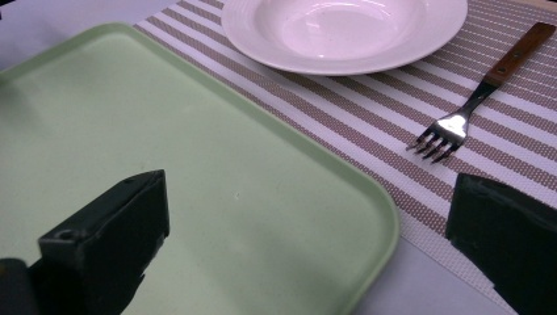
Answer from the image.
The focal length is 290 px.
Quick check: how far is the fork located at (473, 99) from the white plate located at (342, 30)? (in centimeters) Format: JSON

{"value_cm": 13.2}

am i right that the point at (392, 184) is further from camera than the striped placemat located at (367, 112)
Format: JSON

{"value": false}

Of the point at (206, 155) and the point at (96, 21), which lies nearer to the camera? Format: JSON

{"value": "point at (206, 155)"}

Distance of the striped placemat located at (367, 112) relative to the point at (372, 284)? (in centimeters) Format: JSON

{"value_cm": 12.9}

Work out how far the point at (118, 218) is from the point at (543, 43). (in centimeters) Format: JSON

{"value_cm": 33.9}

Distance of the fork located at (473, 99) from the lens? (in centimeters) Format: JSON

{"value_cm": 20.8}

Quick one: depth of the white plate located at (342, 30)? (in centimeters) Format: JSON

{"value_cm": 27.5}

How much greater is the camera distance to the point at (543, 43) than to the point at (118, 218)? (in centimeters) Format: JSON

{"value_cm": 18.1}

